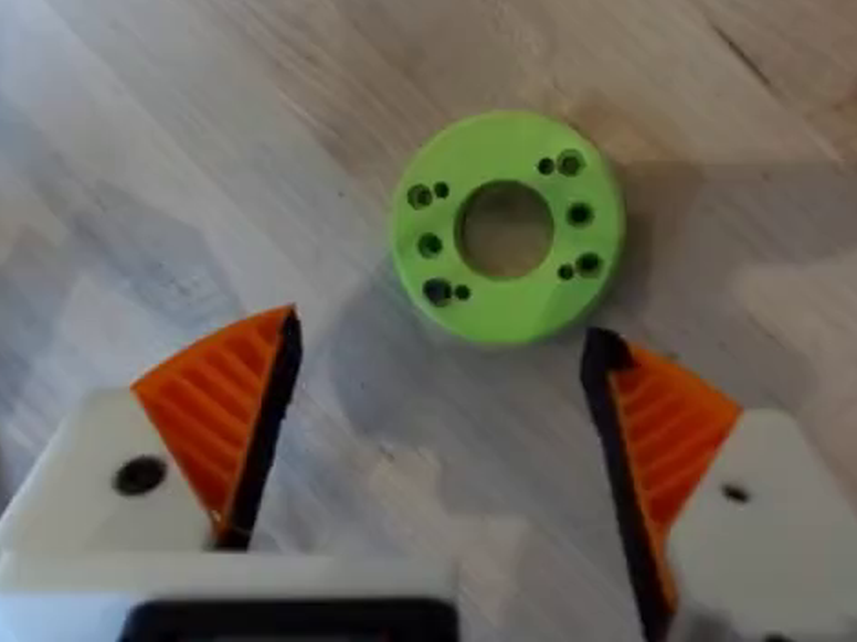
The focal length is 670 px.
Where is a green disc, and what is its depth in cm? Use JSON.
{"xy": [505, 147], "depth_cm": 24.7}
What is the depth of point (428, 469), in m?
0.291
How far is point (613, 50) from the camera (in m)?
0.252
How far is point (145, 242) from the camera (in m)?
0.302
